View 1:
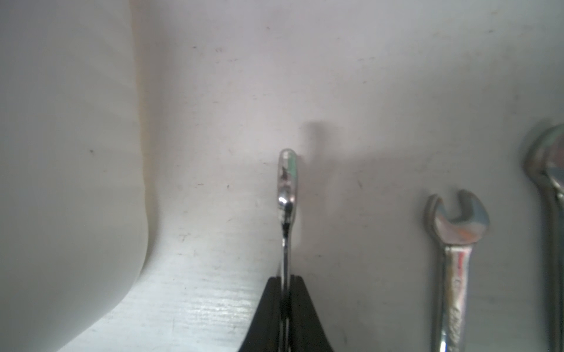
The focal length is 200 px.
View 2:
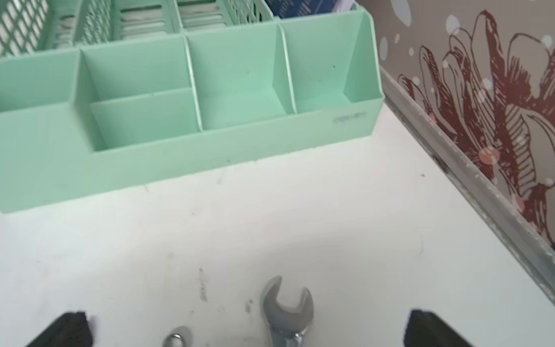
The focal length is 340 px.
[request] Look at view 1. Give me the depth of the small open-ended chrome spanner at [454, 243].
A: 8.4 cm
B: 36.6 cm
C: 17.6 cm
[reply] A
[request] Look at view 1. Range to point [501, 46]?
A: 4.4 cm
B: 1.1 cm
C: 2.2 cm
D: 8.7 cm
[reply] D
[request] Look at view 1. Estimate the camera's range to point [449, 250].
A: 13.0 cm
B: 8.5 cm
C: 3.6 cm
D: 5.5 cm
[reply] B
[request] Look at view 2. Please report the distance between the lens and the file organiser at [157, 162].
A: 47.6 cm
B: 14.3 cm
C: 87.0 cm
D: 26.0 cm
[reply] D
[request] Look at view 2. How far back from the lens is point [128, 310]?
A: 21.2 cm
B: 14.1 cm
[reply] A
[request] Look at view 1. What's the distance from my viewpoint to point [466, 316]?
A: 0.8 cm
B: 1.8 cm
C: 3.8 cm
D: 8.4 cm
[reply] D
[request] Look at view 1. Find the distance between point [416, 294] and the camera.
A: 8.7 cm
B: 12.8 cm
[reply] A
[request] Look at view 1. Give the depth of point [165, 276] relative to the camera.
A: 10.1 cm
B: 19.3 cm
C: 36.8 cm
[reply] A
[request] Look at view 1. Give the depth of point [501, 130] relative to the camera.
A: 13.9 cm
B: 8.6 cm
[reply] B
